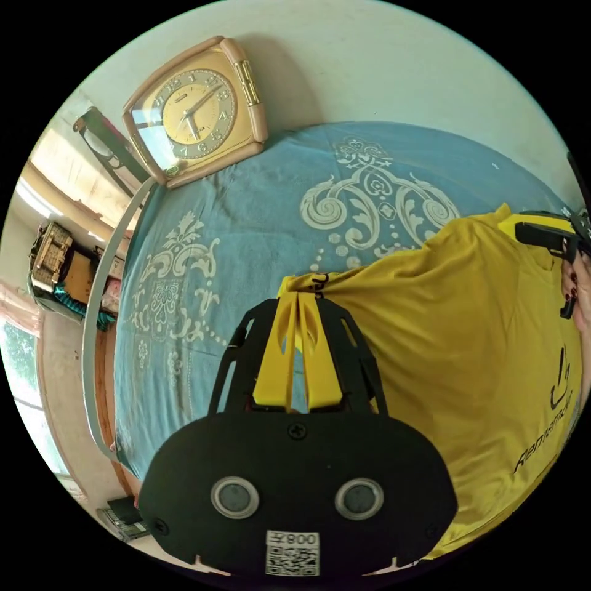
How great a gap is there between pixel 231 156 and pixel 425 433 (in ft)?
2.503

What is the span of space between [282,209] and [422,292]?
11.01 inches

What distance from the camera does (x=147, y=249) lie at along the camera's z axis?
1.366 feet

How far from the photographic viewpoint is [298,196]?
30.9 cm

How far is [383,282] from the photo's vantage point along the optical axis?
20.4 cm

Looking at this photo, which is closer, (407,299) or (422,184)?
(407,299)

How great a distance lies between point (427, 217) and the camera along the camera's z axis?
232 mm

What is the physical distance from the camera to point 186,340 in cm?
28.7

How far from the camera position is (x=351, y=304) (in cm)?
22.4

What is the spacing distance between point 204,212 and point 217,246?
149mm

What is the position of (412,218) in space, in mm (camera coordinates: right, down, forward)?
(200, -144, 239)

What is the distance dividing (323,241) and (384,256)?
3.92 inches

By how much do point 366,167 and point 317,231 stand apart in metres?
0.209

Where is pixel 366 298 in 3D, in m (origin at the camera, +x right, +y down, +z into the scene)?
(0.089, -0.003, 0.211)

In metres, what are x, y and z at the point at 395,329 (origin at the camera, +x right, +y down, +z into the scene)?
(0.122, 0.035, 0.193)

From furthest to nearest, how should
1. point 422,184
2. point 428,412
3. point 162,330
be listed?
point 162,330
point 422,184
point 428,412

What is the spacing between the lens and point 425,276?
189mm

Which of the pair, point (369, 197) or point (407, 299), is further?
point (369, 197)

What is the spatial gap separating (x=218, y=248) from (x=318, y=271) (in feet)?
0.710

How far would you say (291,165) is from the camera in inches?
13.54

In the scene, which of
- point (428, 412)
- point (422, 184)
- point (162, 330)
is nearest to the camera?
point (428, 412)

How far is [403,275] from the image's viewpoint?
0.200 metres

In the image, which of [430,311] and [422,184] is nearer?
[430,311]
